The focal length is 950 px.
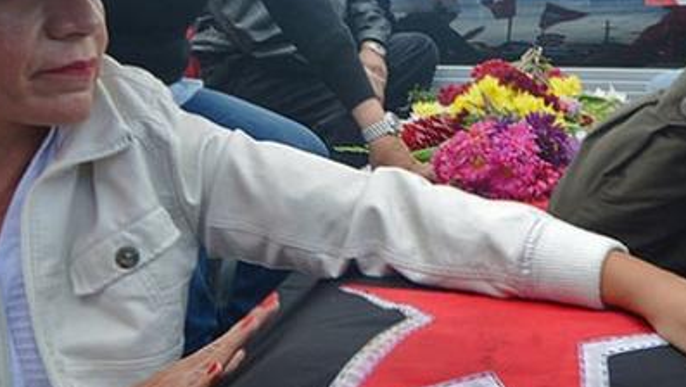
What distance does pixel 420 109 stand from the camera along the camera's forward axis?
363 centimetres

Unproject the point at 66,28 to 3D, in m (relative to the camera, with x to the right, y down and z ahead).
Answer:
(-0.43, -0.27, 1.61)

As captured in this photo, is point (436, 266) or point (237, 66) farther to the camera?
point (237, 66)

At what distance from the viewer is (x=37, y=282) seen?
1627 mm

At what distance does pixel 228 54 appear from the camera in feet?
13.2

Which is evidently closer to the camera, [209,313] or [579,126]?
[209,313]

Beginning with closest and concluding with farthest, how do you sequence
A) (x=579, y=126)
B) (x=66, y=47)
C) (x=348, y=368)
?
(x=348, y=368), (x=66, y=47), (x=579, y=126)

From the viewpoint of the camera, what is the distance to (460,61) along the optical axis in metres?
4.88

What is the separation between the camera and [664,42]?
4.58 m

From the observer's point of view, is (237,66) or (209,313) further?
(237,66)

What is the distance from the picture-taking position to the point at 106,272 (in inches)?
64.8

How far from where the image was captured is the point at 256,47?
153 inches

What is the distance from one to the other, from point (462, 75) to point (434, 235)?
3276 mm

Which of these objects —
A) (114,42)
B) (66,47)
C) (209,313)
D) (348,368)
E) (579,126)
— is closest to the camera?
(348,368)

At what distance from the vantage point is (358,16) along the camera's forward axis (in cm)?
435

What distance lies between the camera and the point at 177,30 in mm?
2676

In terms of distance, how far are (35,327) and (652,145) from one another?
3.57 ft

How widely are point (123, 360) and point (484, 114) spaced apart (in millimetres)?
1992

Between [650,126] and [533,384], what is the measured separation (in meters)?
0.70

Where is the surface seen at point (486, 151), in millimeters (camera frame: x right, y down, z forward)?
(442, -128, 2928)

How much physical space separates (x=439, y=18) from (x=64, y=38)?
3.45m

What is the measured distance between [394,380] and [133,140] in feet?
2.17

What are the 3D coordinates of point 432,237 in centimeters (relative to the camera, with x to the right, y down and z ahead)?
(15, 7, 160)
